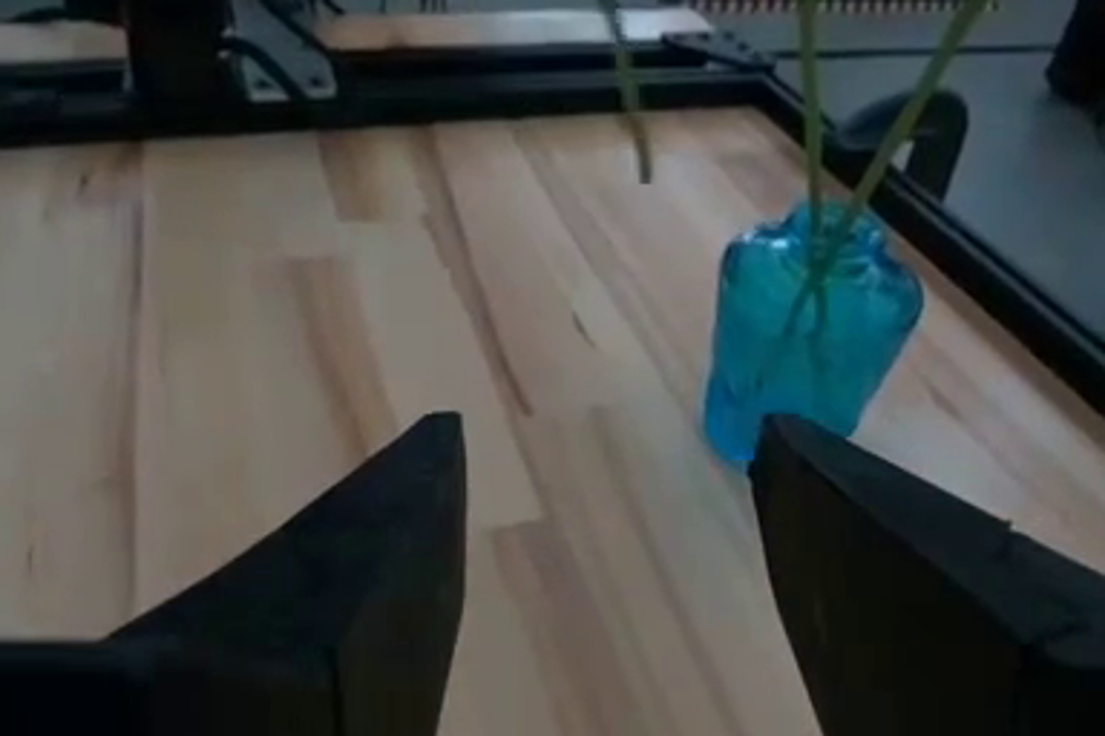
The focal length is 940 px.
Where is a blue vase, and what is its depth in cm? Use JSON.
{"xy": [807, 372], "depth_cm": 32.3}
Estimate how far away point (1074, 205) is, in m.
2.301
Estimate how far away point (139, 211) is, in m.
0.455
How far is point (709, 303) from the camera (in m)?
0.437
